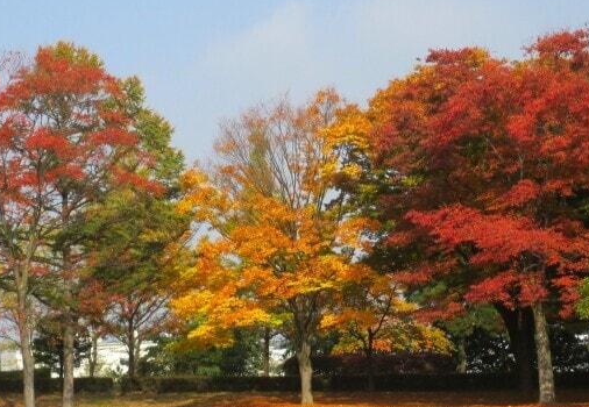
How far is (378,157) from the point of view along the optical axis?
34921 mm

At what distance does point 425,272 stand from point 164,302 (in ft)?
55.9

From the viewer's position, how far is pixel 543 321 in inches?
1230

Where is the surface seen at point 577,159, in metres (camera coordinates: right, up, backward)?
(8.28, 1.28, -28.44)

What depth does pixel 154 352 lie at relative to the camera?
54.0m

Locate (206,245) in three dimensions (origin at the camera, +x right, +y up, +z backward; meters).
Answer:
(-3.28, -1.58, -35.92)

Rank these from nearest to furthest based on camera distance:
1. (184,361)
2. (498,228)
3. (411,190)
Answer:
(498,228) < (411,190) < (184,361)

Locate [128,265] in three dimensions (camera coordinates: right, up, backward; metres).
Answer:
(-6.12, -2.30, -35.51)

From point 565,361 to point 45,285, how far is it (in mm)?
25730

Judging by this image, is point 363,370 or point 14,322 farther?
point 363,370

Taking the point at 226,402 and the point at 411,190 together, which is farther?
the point at 226,402

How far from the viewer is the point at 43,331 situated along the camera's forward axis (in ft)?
145

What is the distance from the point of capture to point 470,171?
31.9 meters

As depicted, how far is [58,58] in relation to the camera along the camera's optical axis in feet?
120

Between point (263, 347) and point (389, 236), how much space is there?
23.2 meters

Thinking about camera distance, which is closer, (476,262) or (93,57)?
(476,262)

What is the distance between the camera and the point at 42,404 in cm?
4017

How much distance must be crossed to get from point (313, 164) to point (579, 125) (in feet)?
36.2

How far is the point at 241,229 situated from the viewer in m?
34.7

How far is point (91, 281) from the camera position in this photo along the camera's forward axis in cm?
3458

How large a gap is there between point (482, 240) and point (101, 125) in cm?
1418

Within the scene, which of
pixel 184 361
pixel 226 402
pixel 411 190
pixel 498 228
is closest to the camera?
pixel 498 228

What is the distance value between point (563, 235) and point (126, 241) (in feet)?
50.0
